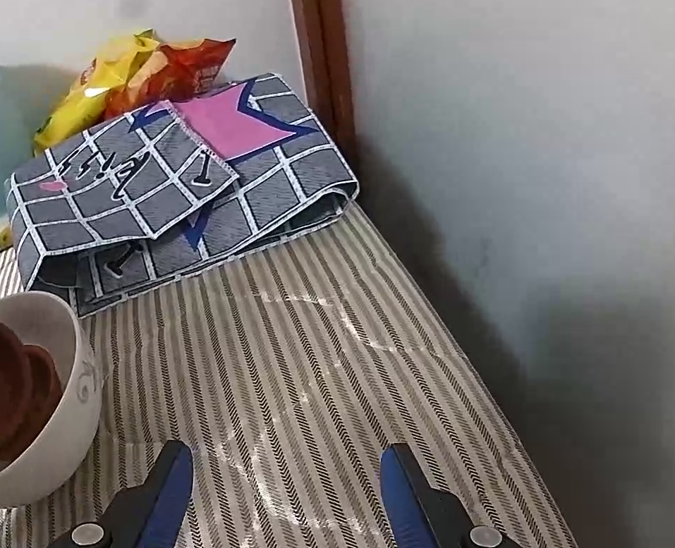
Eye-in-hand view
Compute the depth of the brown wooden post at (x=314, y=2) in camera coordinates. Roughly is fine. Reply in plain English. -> The distance between the lens and the brown wooden post at (x=314, y=2) is 48 centimetres.
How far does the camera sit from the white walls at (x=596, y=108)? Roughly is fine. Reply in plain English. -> The camera is separated from the white walls at (x=596, y=108) by 21 centimetres.
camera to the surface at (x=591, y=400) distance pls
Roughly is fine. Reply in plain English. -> The surface at (x=591, y=400) sits 28 centimetres from the camera.
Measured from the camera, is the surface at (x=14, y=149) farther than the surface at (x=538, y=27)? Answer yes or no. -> yes
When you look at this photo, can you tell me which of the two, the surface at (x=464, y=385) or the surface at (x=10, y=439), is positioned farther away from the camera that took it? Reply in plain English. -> Looking at the surface at (x=464, y=385) and the surface at (x=10, y=439), the one further back is the surface at (x=464, y=385).
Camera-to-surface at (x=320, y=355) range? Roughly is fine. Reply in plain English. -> From where the picture was taken, the surface at (x=320, y=355) is about 23 centimetres away.
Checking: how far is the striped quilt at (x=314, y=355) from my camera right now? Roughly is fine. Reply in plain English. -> The striped quilt at (x=314, y=355) appears at a camera distance of 23 centimetres.
